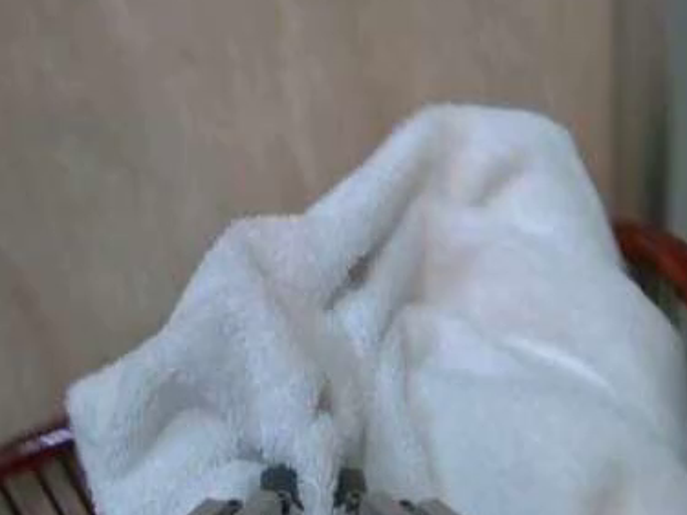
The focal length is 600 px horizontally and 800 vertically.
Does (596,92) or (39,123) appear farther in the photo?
(596,92)

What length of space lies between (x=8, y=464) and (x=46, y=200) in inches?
4.68

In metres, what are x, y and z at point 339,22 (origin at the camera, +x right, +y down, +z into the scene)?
(-0.002, -0.083, 0.285)

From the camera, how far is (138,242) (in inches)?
11.73

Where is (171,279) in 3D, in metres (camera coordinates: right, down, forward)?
(-0.092, 0.009, 0.311)

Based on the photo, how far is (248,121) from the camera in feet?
0.948

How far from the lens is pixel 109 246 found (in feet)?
0.966

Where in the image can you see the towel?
(477, 336)

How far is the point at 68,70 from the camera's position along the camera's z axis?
26.0cm

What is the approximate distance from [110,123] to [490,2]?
0.188 meters

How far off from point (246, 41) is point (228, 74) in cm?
1.4

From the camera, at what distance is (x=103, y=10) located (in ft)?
0.839

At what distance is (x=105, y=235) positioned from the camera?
29.2cm

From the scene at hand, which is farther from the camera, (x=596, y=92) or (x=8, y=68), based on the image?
(x=596, y=92)

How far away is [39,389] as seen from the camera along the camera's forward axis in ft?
1.027

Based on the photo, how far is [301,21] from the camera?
27.9 centimetres
